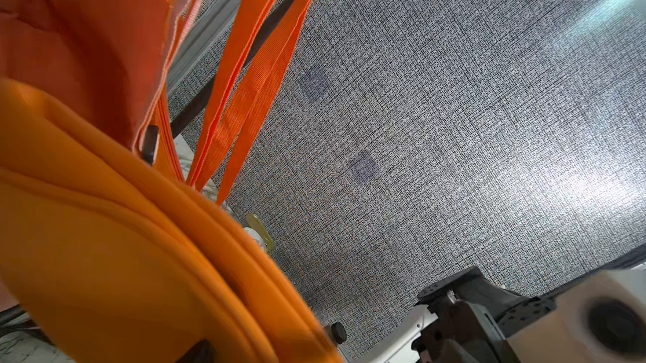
Question: Looking at the wrist feed, should the fingers be moved up or down to point at the strap at (254, 13)?
A. down
B. up
Answer: B

Question: Which direction, left or right, aligns the end effector with the strap at (254, 13)?
A. left
B. right
Answer: A

Question: Teleop check — nudging the hand 11 cm forward, would it still be short of the strap at (254, 13)?
A. Yes
B. No
Answer: A

